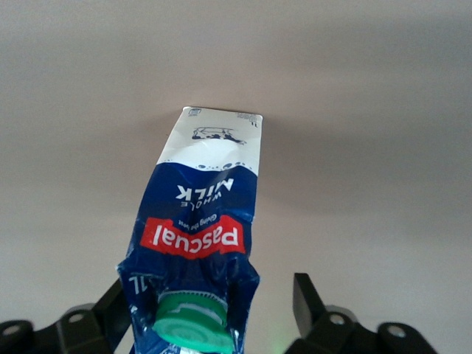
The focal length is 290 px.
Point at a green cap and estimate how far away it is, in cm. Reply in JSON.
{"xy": [190, 320], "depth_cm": 11.1}
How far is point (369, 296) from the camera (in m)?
0.406
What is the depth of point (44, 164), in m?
0.308
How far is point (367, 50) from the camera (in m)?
0.231
